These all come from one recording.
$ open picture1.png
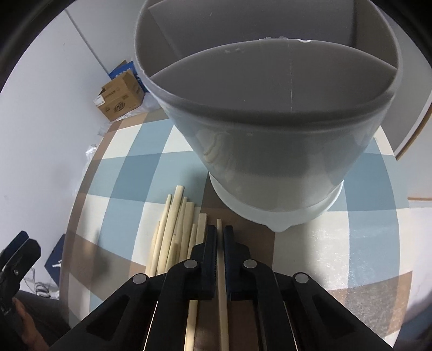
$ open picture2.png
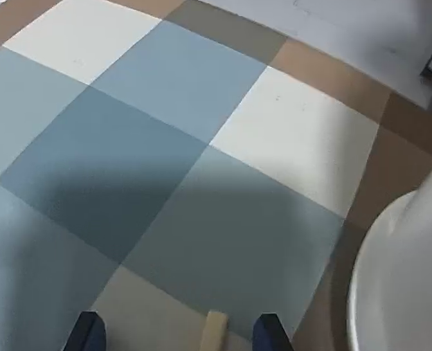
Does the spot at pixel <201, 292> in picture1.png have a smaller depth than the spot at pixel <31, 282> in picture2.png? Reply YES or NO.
YES
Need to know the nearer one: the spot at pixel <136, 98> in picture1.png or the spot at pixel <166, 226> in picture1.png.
spot at pixel <166, 226> in picture1.png
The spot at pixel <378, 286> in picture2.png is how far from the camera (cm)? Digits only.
11.2
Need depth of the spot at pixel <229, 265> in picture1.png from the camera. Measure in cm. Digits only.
7.9
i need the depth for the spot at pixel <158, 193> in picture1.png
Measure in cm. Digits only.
15.3
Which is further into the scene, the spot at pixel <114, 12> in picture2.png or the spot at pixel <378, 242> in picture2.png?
spot at pixel <114, 12> in picture2.png
